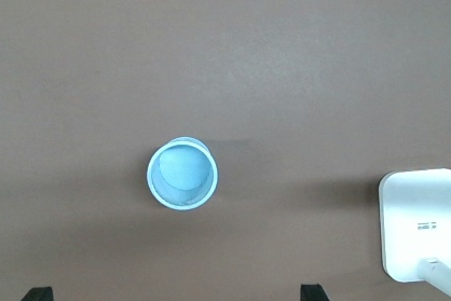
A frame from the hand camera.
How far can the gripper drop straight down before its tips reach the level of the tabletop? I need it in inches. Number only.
18.4
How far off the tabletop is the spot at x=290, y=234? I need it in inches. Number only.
0.0
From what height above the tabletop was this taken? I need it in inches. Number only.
24.6
